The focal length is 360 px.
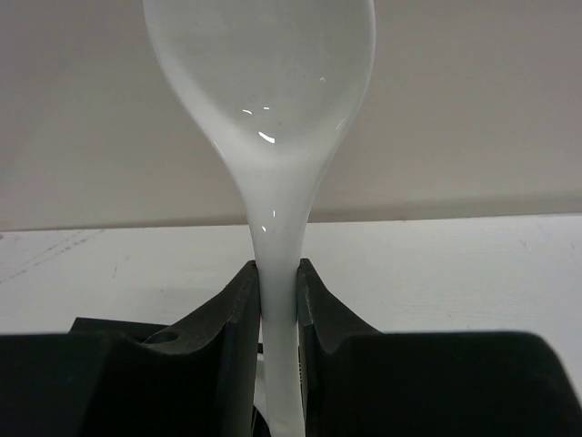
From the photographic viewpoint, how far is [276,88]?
0.401 ft

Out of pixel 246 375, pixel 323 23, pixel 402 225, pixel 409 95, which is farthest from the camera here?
pixel 402 225

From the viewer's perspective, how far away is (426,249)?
0.383m

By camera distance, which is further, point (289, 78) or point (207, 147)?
point (207, 147)

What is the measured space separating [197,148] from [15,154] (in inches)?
8.25

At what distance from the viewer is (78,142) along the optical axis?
363 mm

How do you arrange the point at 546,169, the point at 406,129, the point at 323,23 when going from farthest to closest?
the point at 546,169 > the point at 406,129 > the point at 323,23

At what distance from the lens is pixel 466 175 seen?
0.359 meters

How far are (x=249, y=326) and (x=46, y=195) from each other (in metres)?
0.467

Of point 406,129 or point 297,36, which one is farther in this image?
point 406,129

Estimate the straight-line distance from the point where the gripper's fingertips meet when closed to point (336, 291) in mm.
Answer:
240

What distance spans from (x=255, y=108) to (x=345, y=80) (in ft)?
0.104

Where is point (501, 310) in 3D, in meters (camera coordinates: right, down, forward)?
(0.195, 0.084, 0.332)

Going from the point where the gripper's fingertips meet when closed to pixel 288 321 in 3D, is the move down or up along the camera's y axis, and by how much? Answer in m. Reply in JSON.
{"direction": "down", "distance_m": 0.021}

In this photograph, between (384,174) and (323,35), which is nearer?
(323,35)

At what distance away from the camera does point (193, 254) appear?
0.442 m

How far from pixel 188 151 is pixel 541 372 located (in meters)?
0.365

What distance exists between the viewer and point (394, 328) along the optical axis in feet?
1.127

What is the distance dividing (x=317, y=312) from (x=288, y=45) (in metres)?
0.085

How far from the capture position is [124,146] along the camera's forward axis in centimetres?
36.3

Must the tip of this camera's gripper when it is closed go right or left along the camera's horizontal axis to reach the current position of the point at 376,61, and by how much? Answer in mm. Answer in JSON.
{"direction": "right", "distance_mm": 68}

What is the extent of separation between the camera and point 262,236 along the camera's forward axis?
0.133 meters

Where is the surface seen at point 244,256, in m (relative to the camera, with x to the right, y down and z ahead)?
(-0.057, 0.042, 0.425)

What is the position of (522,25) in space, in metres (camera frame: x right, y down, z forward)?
(0.153, -0.130, 0.236)

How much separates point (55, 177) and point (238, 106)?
1.282ft

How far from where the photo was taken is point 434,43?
9.87 inches

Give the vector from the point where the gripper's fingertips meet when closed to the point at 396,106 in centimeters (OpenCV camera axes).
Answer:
(9.1, -11.5, 14.8)
